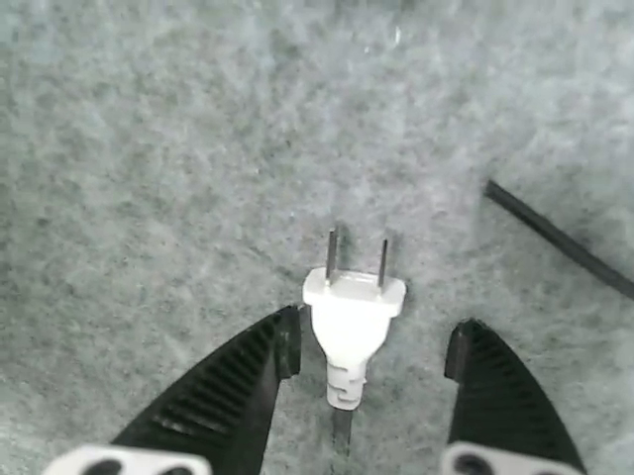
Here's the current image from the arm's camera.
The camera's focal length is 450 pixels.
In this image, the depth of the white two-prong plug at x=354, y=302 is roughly 121mm.
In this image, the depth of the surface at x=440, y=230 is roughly 114mm.
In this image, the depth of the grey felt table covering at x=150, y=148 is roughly 120mm.
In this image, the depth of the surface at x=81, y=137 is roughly 122mm.
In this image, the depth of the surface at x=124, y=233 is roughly 133mm.
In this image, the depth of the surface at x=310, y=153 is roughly 112mm.
